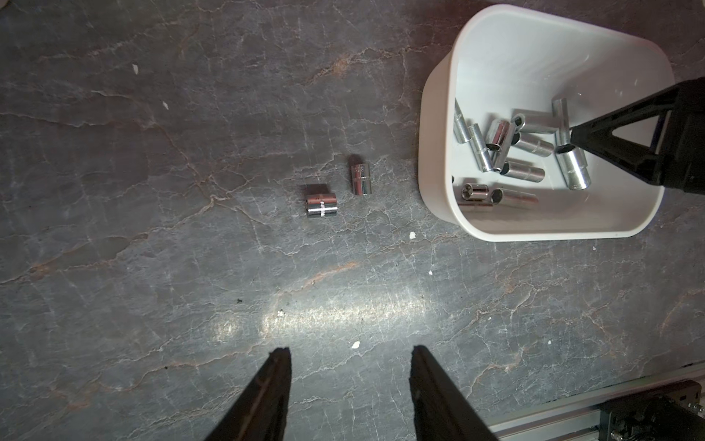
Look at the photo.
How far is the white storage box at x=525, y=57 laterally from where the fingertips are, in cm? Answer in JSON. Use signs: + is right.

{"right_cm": 16.7}

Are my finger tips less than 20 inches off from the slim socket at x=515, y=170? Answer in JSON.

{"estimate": true}

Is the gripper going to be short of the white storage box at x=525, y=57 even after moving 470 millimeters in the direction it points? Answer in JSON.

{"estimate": false}

